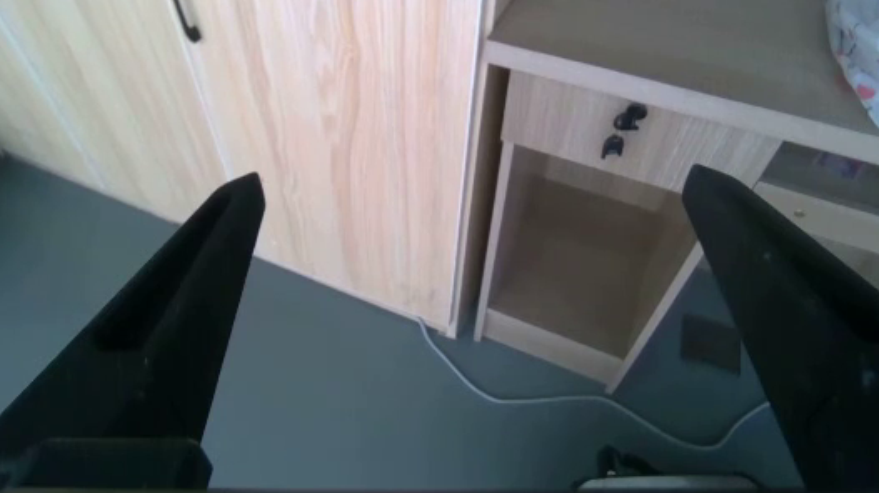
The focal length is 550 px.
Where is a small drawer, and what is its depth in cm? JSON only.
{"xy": [562, 115], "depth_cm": 63.9}
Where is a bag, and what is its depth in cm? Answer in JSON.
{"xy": [874, 15], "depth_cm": 52.8}
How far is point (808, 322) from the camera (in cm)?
8.8
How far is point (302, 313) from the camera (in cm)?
113.5
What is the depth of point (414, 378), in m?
1.059
